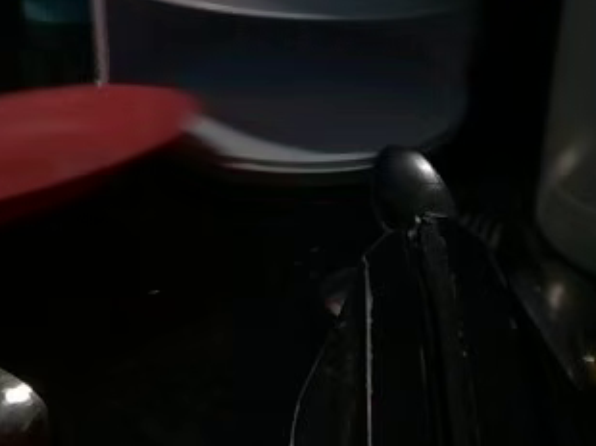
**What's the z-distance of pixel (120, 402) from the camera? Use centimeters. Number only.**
29.0

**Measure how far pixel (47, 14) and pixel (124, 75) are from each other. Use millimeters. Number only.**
187

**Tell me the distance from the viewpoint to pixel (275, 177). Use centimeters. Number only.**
42.9

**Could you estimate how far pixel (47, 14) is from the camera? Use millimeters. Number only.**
617

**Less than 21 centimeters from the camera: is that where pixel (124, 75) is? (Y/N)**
N

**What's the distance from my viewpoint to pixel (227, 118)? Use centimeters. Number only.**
44.4

